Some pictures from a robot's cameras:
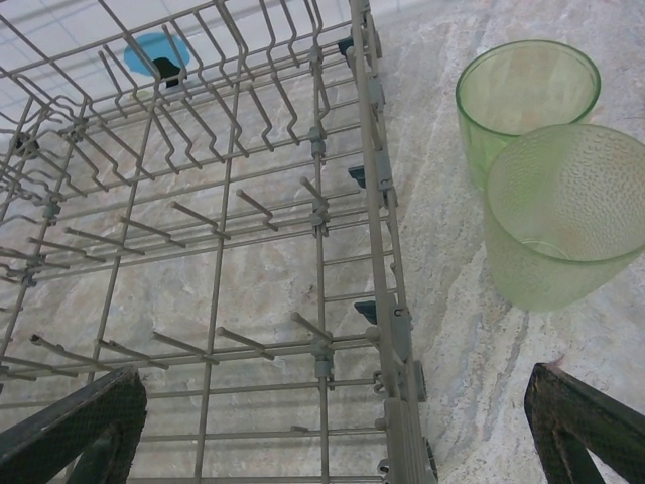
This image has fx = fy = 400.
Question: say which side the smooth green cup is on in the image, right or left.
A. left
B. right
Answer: B

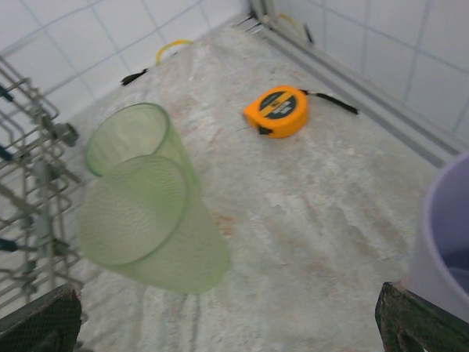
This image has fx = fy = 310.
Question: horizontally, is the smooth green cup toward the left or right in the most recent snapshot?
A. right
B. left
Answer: B

